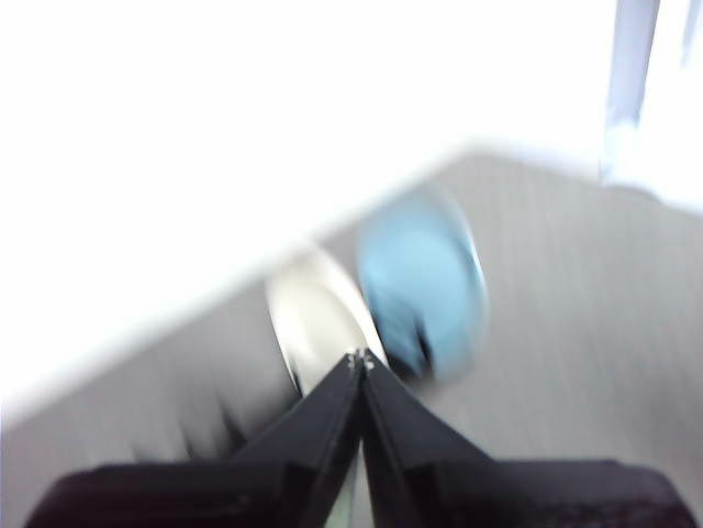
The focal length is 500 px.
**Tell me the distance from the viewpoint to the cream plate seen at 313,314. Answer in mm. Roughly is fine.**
603

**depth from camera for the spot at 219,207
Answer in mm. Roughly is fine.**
826

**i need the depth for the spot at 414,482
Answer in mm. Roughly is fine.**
67

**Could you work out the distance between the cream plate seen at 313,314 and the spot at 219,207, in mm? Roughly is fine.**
323

